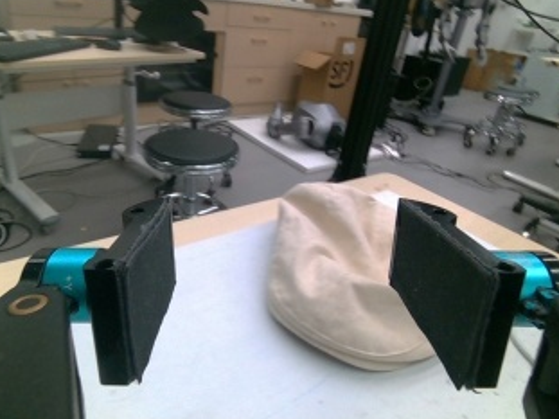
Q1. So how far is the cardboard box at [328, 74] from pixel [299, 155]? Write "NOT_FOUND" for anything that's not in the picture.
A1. approx. 2.7 feet

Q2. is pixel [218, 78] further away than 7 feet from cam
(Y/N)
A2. Y

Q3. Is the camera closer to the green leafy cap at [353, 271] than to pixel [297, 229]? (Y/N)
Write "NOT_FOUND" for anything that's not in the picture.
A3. NOT_FOUND

